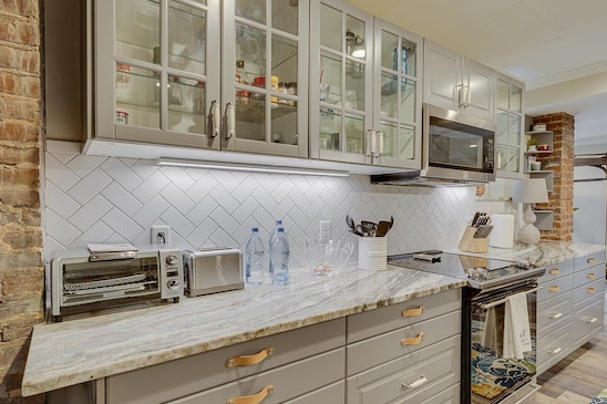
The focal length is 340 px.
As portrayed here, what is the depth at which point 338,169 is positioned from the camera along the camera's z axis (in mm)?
2079

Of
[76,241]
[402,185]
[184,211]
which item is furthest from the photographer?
[402,185]

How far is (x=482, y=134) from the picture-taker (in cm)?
250

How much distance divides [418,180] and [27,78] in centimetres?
204

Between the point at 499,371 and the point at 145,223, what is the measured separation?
2.06 meters

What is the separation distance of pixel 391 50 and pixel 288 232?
1.21 m

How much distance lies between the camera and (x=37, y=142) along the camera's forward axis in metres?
1.09

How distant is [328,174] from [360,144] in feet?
1.10

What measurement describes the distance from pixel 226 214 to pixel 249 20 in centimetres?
89

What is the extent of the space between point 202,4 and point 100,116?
0.58m

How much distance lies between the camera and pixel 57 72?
49.7 inches

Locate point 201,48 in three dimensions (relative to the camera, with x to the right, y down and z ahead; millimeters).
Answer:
(-397, -592, 1338)

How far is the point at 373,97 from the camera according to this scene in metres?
1.90

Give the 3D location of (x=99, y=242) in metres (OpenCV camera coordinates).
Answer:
(-0.85, 0.17, 1.40)

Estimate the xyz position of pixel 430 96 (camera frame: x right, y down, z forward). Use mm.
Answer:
(793, -658, 2211)

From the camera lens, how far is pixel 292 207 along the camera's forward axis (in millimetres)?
2007

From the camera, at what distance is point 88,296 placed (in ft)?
3.77

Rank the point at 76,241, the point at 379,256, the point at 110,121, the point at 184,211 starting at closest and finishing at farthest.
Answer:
the point at 110,121
the point at 76,241
the point at 184,211
the point at 379,256

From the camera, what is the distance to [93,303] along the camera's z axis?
45.5 inches

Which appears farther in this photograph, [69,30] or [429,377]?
[429,377]

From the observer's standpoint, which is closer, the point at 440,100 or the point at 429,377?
the point at 429,377

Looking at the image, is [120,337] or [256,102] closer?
[120,337]

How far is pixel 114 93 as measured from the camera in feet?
3.77
